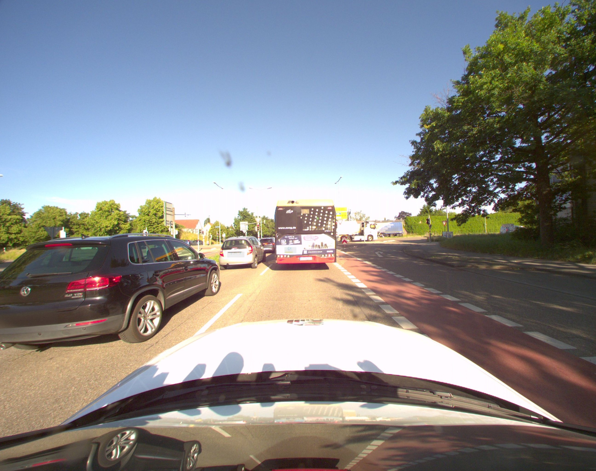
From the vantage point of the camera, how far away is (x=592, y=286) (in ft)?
19.4

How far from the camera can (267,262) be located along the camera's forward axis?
42.6 feet

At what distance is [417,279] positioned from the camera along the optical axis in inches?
290

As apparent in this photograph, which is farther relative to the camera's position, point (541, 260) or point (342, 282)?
point (541, 260)

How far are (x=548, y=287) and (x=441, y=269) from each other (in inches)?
136

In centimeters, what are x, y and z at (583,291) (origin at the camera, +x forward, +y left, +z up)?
(555, -699, -140)

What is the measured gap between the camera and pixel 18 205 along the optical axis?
199 feet

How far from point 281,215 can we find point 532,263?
408 inches

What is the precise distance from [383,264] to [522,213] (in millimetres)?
13419

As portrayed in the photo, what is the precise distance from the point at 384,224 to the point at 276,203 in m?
49.5

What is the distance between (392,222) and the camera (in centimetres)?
5416

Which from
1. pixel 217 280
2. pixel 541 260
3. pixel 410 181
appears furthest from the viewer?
pixel 410 181

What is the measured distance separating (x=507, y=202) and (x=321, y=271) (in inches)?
642

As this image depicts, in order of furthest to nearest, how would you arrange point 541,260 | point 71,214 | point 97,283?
point 71,214
point 541,260
point 97,283

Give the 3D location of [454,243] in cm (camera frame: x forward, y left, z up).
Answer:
(1693, -1156, -69)

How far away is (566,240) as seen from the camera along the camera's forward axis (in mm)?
11436

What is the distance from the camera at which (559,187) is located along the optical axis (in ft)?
47.6

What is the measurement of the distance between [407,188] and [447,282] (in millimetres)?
9078

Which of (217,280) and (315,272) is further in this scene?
(315,272)

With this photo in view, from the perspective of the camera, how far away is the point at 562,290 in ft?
18.8

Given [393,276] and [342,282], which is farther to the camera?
[393,276]

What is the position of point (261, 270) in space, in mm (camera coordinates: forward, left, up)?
(9954, 1820, -1597)

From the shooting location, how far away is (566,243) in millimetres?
11501
